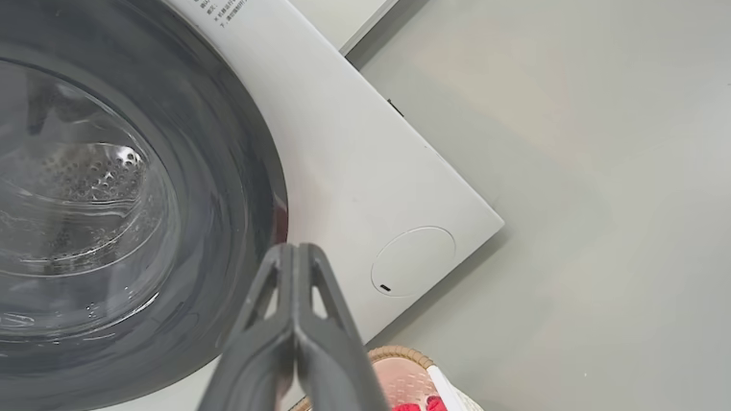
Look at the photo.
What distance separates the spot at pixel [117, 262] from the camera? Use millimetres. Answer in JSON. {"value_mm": 480}
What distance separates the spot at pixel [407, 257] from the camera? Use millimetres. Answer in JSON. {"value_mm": 567}
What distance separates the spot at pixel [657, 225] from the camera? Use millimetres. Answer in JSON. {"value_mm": 501}
